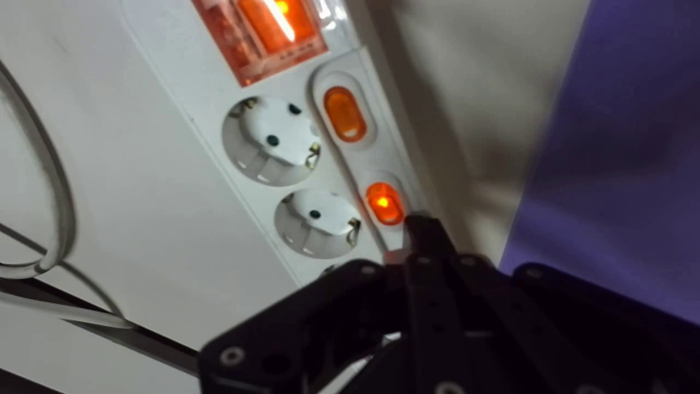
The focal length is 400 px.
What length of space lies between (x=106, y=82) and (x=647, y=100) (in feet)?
0.792

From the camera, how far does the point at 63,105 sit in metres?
0.205

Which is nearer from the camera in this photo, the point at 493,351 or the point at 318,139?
the point at 493,351

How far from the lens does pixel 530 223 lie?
0.205m

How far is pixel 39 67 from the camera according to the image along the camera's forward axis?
19.4 centimetres

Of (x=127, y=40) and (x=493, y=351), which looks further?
(x=127, y=40)

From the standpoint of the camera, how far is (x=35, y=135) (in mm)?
214

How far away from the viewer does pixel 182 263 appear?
0.261 m

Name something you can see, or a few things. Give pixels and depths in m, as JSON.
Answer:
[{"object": "small orange switch", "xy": [385, 203], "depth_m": 0.169}]

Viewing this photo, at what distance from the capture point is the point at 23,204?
9.80 inches

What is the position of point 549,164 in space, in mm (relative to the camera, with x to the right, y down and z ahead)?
(92, -16, 186)

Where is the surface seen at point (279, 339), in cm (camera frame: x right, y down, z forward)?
(-1.6, 3.2, 9.1)

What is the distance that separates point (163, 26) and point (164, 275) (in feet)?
0.601

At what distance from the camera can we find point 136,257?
0.264 metres

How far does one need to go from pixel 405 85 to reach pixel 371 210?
0.186 ft

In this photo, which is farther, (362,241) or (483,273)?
(362,241)

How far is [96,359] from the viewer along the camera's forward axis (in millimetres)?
342

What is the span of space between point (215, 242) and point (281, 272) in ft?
0.146
